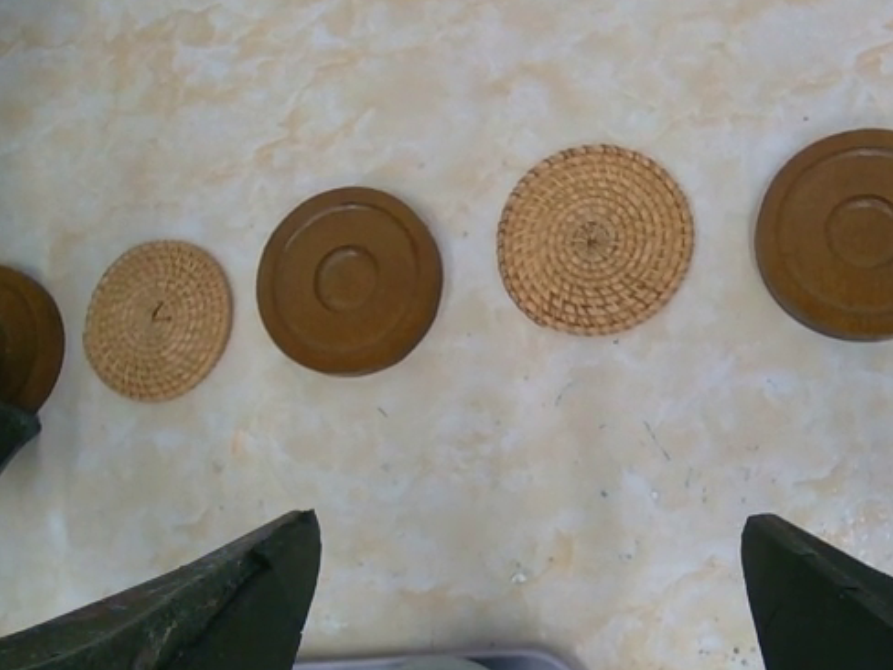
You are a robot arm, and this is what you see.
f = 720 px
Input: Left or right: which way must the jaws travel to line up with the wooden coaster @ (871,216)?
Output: right
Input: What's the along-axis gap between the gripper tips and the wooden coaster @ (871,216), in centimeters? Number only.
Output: 23.6
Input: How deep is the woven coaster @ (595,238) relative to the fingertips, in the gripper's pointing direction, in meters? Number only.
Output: 0.249
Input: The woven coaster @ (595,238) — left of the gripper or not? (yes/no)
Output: no
